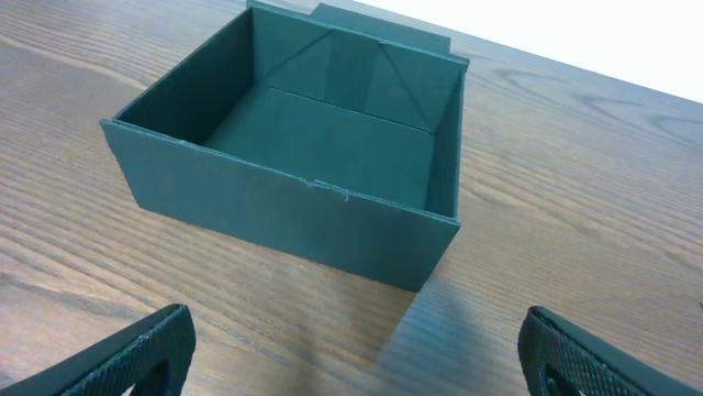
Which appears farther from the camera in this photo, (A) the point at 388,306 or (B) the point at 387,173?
(B) the point at 387,173

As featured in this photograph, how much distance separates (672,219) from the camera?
33.4 centimetres

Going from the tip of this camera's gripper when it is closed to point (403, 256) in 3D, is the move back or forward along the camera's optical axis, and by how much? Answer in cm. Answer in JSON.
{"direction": "forward", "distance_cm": 11.7}

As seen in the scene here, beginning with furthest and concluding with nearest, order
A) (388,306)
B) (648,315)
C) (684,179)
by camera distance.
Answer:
(684,179), (648,315), (388,306)

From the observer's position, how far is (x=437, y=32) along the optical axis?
1.743 feet

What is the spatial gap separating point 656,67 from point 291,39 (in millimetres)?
542

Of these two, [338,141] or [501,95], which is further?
[501,95]

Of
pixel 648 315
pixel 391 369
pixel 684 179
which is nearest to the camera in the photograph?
pixel 391 369

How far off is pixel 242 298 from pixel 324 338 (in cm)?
5.6

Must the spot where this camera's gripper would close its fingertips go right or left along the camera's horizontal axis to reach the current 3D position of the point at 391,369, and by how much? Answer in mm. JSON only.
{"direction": "right", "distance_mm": 23}

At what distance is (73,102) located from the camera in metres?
0.307

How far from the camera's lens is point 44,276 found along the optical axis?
208 millimetres

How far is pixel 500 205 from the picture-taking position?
30.9 cm

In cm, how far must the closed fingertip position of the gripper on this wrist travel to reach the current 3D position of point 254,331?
13.4

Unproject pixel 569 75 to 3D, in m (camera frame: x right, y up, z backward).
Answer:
(0.310, 0.177, -0.509)

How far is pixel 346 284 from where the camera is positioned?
237mm

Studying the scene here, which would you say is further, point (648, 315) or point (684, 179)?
point (684, 179)

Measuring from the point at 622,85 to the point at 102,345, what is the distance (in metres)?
0.658

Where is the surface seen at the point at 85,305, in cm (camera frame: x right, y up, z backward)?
(-15.4, -6.1, -20.1)

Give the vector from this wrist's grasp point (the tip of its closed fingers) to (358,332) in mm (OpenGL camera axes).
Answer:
(4, -48, -122)

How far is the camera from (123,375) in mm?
68

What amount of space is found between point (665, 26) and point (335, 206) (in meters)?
0.579

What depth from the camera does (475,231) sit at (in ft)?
0.937

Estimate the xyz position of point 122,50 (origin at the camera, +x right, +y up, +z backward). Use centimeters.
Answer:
(-24.2, 15.5, -36.9)

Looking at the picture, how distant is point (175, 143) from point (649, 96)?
62.3 centimetres

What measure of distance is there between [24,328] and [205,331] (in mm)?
93

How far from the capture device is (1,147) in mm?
263
